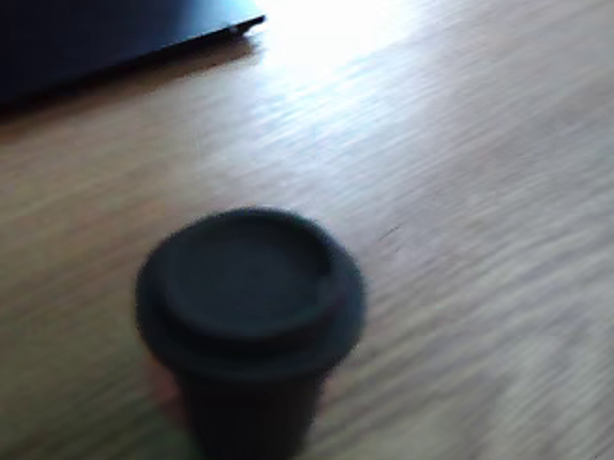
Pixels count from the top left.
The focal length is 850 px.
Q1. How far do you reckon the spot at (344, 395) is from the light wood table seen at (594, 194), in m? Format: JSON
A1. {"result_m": 0.091}

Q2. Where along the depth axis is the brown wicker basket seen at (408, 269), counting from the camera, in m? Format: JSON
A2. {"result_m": null}

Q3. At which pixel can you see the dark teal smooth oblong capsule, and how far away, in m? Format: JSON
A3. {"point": null, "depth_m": null}

